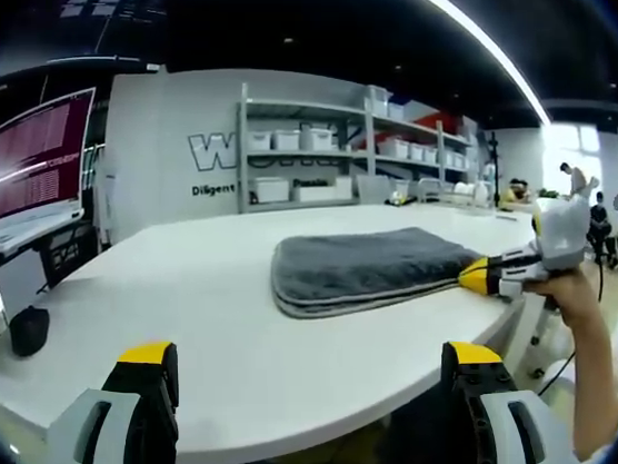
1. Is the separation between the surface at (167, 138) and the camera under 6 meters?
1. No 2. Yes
2. Yes
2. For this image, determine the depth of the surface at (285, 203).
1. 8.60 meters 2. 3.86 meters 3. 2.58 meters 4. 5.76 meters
3. 2.58 meters
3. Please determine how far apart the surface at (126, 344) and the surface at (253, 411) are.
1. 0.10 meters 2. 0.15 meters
2. 0.15 meters
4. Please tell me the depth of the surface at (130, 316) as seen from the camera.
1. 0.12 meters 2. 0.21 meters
2. 0.21 meters
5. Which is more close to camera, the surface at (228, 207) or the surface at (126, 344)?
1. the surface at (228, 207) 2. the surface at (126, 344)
2. the surface at (126, 344)
